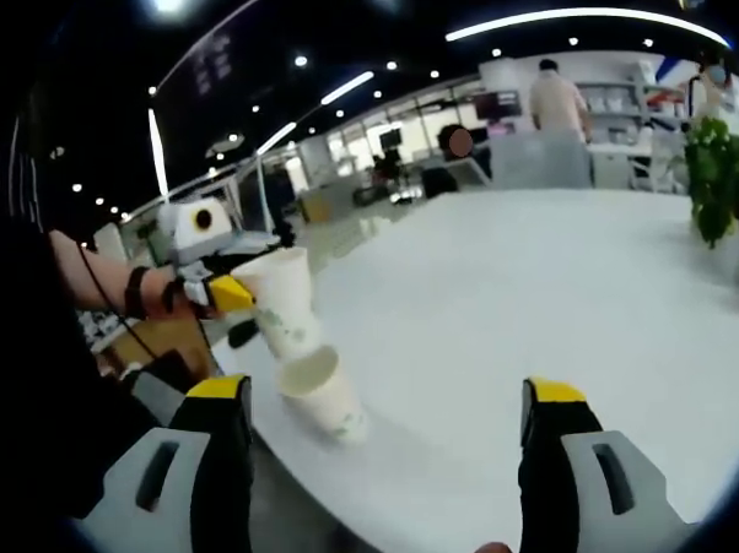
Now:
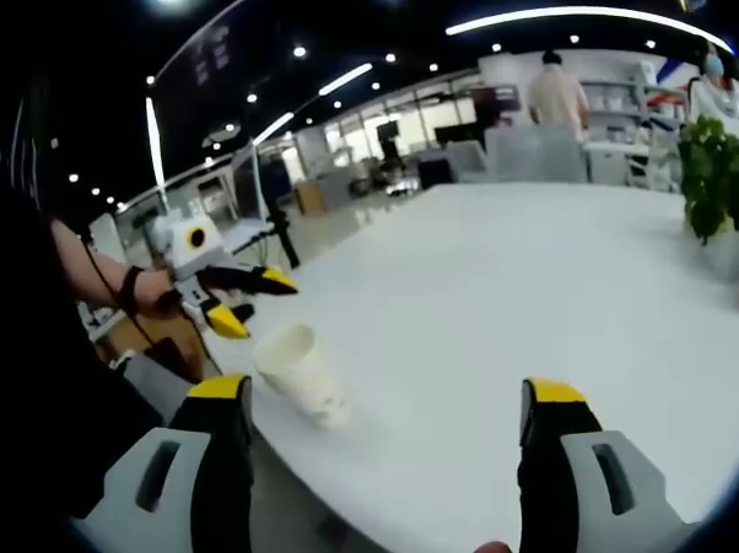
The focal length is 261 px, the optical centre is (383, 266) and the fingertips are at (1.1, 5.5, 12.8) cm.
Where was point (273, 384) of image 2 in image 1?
[285, 403]
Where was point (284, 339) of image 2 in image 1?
[294, 354]
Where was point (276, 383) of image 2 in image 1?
[289, 402]
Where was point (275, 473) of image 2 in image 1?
[284, 487]
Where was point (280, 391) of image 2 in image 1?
[292, 410]
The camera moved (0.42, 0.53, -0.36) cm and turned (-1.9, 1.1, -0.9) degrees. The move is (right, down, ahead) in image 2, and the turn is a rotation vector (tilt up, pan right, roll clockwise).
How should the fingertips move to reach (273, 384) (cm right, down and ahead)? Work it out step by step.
Same point in image 1: (285, 403)
Lens distortion: too large to triangulate
Depth by eye ≈ 21.3 cm
Right of the camera ≈ -10.5 cm
Down from the camera ≈ 11.2 cm
Offset = (right, down, depth) - fingertips = (-10.5, 11.2, 21.3) - (1.1, 5.5, 12.8) = (-11.6, 5.7, 8.5) cm
Between the fingers? no
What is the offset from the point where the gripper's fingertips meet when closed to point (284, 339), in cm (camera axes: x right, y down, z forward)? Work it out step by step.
Same point in image 1: (294, 354)
Lens distortion: small
Without the rotation = (294, 354) rotated by (1.9, -1.1, 0.9) degrees = (288, 344)
Shift in y = 344 - 339 = 5 px, too small to triangulate
Depth by eye ≈ 26.1 cm
Right of the camera ≈ -10.8 cm
Down from the camera ≈ 7.9 cm
Offset = (right, down, depth) - fingertips = (-10.8, 7.9, 26.1) - (1.1, 5.5, 12.8) = (-11.9, 2.4, 13.3) cm
Between the fingers? no
